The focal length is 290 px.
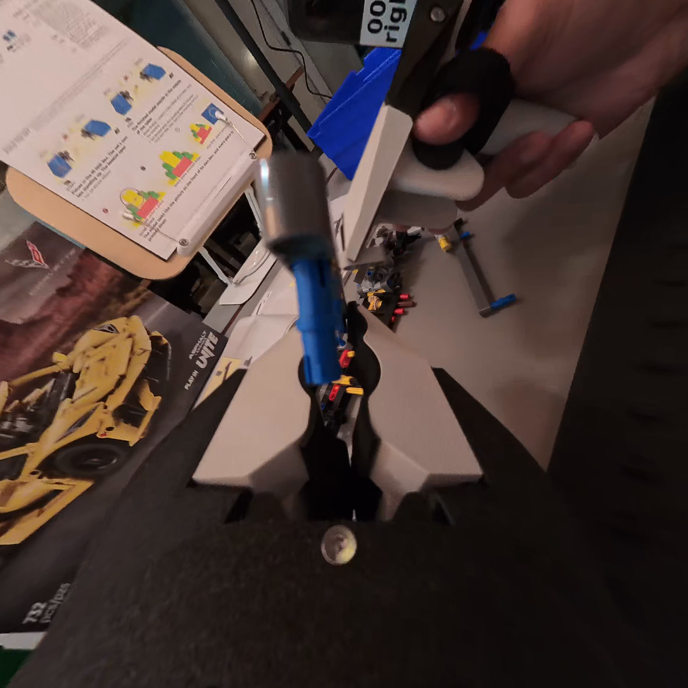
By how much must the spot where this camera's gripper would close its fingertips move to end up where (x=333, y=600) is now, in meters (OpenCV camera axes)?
(-0.002, 0.053, -0.109)

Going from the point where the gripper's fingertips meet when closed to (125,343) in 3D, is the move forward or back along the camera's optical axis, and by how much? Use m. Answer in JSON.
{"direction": "forward", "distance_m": 0.227}

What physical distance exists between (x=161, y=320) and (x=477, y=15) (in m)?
0.444

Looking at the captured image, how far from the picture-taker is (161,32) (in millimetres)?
3399

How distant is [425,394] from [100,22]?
728 millimetres

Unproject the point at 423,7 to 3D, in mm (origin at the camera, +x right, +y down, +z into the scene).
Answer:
(32, -136, 116)

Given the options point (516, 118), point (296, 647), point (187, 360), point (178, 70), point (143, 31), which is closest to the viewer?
point (296, 647)

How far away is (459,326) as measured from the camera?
209 millimetres

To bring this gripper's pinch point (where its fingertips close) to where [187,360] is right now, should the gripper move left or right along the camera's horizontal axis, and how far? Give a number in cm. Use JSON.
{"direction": "left", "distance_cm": 23.4}

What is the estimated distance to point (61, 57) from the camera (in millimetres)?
417

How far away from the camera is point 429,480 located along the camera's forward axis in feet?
0.209

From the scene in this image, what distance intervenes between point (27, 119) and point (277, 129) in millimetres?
1820

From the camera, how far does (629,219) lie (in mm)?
160

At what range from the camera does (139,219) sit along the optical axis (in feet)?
1.413

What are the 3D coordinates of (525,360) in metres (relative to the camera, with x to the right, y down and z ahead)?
(0.106, 0.009, 0.168)

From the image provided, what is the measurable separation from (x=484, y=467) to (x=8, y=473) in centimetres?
45.6

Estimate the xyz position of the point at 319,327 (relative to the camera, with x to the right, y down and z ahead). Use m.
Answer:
(-0.006, -0.004, 0.067)

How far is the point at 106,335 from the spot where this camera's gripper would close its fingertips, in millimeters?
369

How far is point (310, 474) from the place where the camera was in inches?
2.85

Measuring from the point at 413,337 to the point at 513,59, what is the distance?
161mm

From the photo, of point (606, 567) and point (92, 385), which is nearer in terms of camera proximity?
point (606, 567)

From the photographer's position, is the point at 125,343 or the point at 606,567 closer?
the point at 606,567

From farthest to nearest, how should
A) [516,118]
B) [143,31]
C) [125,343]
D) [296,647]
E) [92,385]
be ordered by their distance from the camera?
[143,31]
[125,343]
[92,385]
[516,118]
[296,647]

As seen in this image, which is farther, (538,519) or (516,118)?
(516,118)

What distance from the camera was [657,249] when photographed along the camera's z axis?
0.138 m

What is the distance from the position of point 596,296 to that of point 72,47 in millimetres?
725

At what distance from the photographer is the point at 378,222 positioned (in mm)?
164
